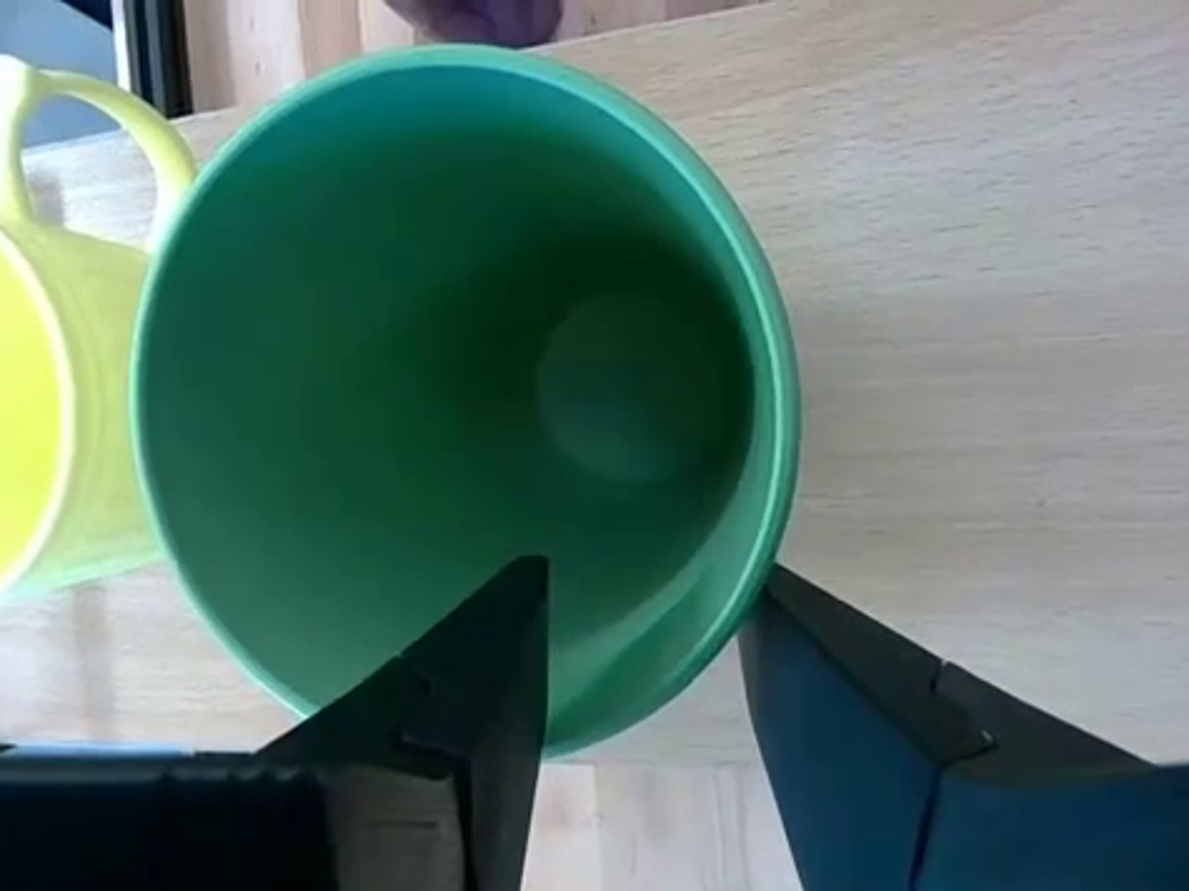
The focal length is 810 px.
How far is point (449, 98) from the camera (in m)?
0.102
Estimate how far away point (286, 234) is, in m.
0.116
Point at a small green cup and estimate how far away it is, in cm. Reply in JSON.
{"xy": [464, 366], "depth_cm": 16.9}
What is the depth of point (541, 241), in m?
0.154
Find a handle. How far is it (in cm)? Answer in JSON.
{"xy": [18, 86], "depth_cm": 17.0}
